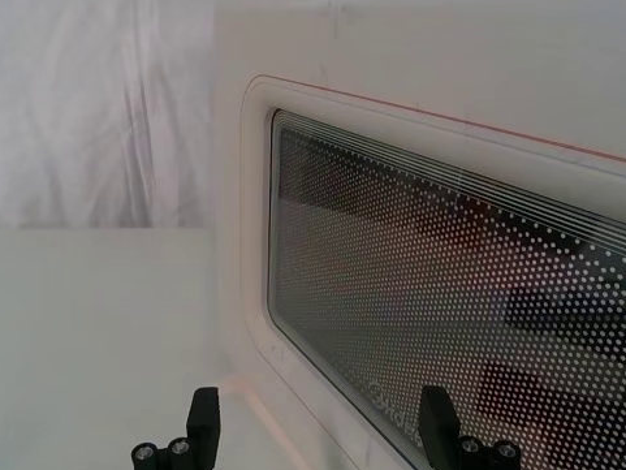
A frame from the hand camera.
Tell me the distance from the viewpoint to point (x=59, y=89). 61.1 centimeters from the camera.
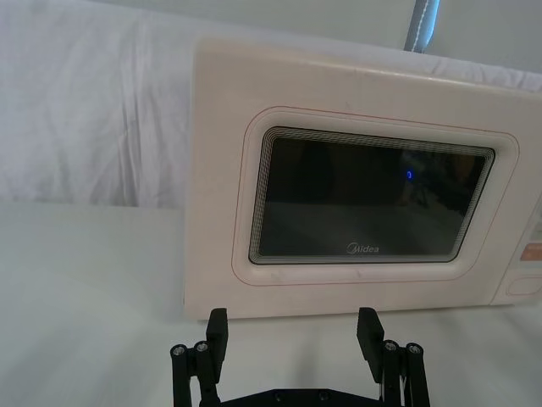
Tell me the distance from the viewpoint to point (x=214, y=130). 24.1 centimeters from the camera.
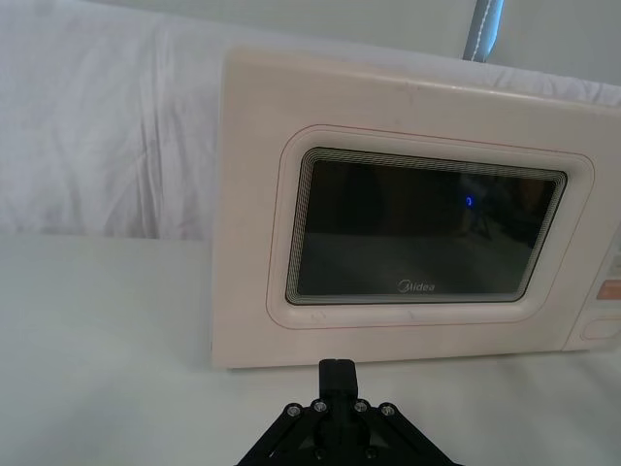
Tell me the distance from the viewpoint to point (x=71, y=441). 25.8 centimeters from the camera.
